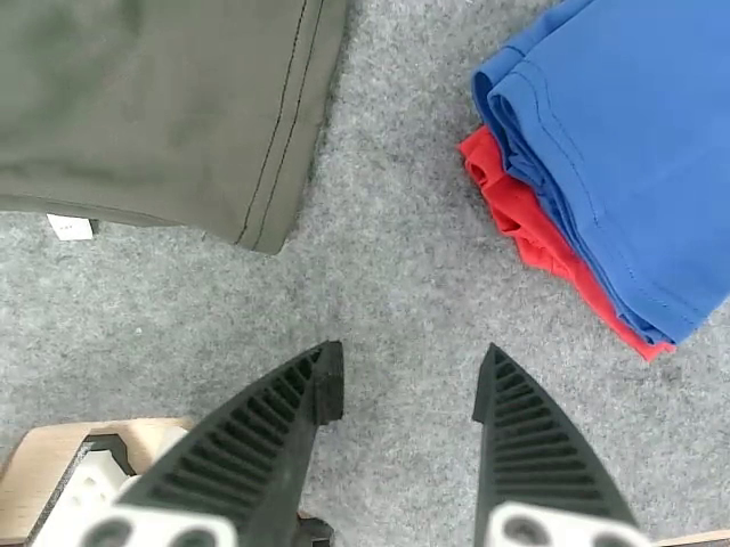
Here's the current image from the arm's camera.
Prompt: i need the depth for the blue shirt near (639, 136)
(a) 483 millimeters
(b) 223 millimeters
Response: b

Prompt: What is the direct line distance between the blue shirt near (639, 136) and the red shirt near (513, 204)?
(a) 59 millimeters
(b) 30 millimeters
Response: a

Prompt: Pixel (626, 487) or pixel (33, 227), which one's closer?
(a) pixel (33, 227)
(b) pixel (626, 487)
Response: a

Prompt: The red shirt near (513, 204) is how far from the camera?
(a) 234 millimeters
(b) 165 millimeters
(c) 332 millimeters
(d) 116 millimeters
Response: a

